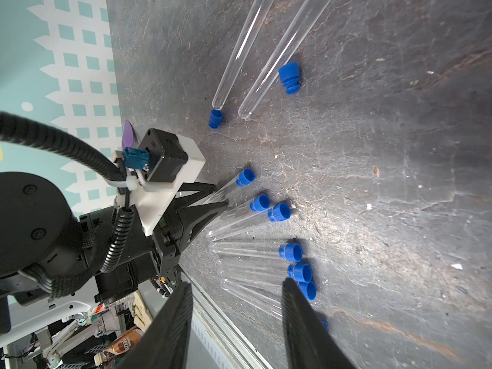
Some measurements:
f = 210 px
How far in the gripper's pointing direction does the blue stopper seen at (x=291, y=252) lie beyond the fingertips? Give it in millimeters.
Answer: Close to 85 mm.
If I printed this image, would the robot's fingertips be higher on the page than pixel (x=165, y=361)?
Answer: Yes.
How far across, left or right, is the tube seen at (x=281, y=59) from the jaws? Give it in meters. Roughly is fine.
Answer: Looks like 0.04 m right.
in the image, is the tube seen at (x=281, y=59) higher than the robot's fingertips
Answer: Yes.
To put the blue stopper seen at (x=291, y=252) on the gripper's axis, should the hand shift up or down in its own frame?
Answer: You'd move down.
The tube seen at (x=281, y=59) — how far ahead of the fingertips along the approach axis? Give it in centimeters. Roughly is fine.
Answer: About 15 cm, forward only.
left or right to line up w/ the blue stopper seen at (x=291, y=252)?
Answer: Going by the photo, right.
